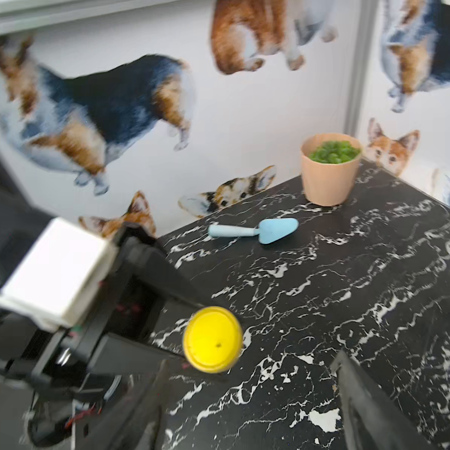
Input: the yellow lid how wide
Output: about 3.3 cm
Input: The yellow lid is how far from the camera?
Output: about 13.6 cm
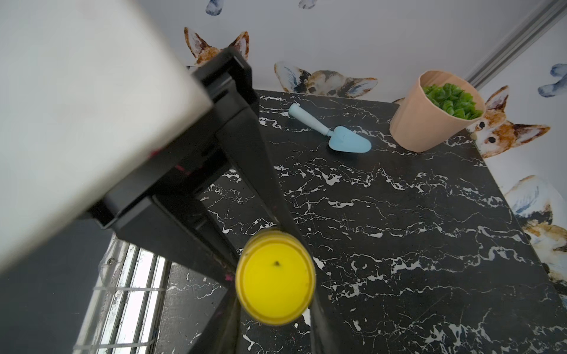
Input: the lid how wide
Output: about 3.3 cm
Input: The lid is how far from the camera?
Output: about 8.0 cm
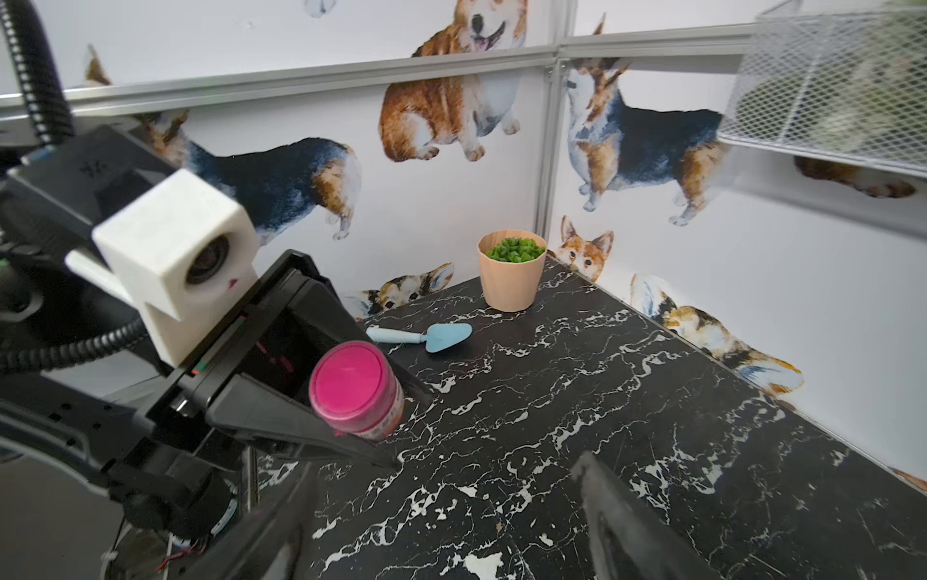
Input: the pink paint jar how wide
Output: about 3.9 cm
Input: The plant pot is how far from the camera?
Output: about 60.1 cm
